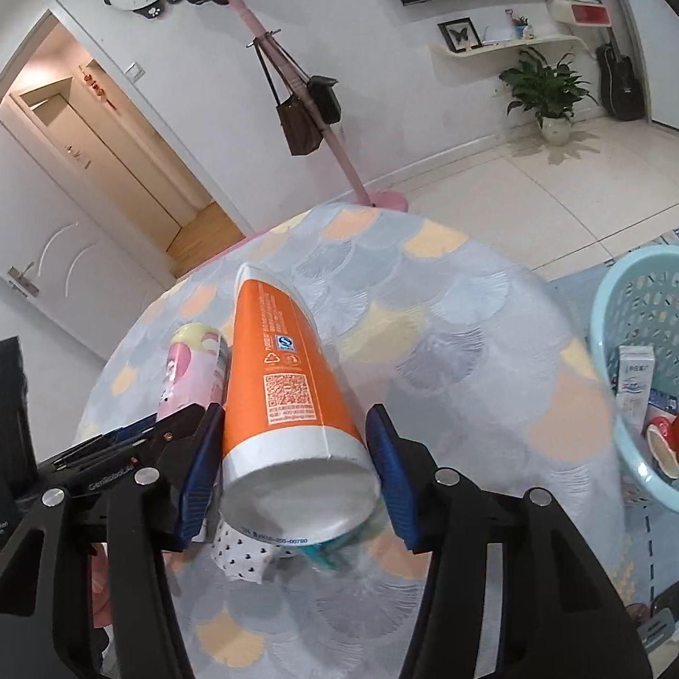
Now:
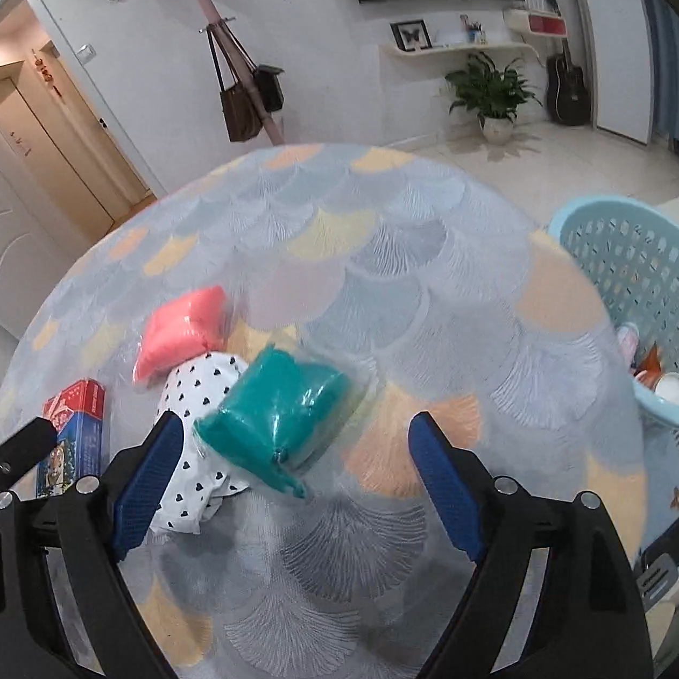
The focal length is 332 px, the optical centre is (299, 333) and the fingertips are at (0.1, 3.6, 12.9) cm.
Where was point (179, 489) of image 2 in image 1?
[248, 550]
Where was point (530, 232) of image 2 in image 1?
[561, 349]
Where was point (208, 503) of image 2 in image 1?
[269, 564]
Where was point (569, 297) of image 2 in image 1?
[579, 428]
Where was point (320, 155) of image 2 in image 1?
[375, 227]
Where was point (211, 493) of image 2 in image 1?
[272, 557]
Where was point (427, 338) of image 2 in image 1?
[448, 455]
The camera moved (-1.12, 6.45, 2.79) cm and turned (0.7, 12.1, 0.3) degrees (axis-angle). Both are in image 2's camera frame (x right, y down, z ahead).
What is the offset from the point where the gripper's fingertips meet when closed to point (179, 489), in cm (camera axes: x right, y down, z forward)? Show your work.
In image 1: (248, 550)
Lens distortion: too large to triangulate
Depth by eye ≈ 12.2 cm
Right of the camera ≈ -5.1 cm
Down from the camera ≈ 6.6 cm
From the fingertips = (right, down, depth) - fingertips = (-5.1, 6.6, 12.2) - (0.1, 3.6, 12.9) = (-5.2, 3.0, -0.7) cm
Between the fingers? no
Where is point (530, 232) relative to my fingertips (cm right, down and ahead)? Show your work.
In image 1: (561, 349)
Lens distortion: too large to triangulate
Depth by eye ≈ 14.2 cm
Right of the camera ≈ 12.5 cm
Down from the camera ≈ -5.5 cm
From the fingertips = (right, down, depth) - fingertips = (12.5, -5.5, 14.2) - (0.1, 3.6, 12.9) = (12.4, -9.1, 1.3) cm
Between the fingers? no
